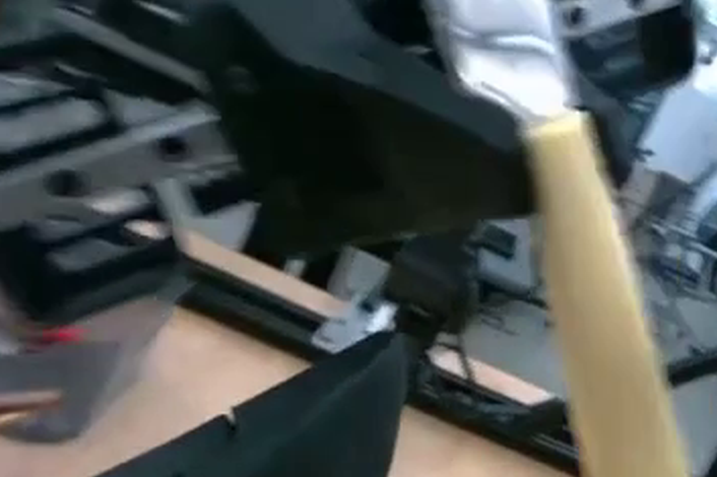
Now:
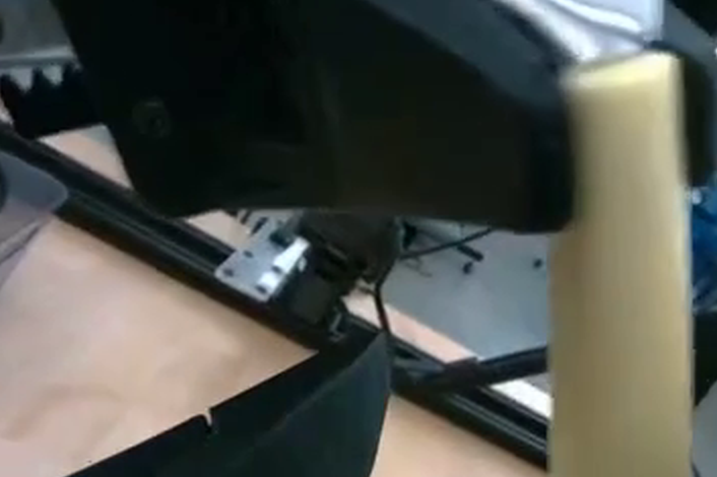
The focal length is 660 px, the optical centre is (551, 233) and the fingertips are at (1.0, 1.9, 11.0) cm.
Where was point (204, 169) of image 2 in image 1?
[318, 220]
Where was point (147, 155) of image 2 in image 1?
[279, 218]
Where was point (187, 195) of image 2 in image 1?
[308, 240]
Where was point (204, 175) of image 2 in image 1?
[318, 224]
